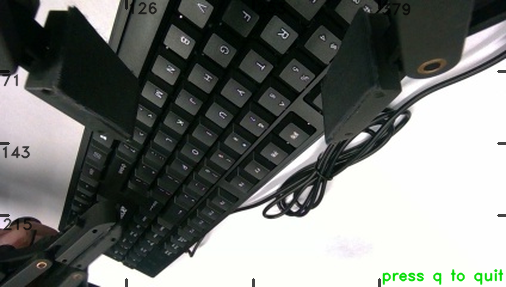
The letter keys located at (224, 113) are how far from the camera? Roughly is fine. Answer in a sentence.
The image puts the letter keys located at (224, 113) at a depth of 15 cm.

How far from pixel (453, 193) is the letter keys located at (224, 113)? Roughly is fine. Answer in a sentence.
Measured point to point, the letter keys located at (224, 113) and pixel (453, 193) are 17 cm apart.

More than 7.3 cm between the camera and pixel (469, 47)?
Yes

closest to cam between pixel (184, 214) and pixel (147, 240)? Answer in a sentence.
Checking pixel (184, 214) against pixel (147, 240), the one with less depth is pixel (184, 214).

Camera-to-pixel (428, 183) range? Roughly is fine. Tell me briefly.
Pixel (428, 183) has a depth from the camera of 18 cm.

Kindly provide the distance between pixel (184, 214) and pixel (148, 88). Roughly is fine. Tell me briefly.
The estimated distance from pixel (148, 88) to pixel (184, 214) is 12 cm.

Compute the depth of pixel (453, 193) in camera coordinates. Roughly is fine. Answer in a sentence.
From where the picture was taken, pixel (453, 193) is about 18 cm away.

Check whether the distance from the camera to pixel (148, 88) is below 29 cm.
Yes

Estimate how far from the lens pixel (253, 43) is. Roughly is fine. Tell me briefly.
The distance between the lens and pixel (253, 43) is 13 cm.

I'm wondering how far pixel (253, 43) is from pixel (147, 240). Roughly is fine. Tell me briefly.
The distance separating pixel (147, 240) and pixel (253, 43) is roughly 23 cm.

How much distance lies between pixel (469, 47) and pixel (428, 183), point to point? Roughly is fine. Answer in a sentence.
The vector from pixel (469, 47) to pixel (428, 183) has a length of 10 cm.

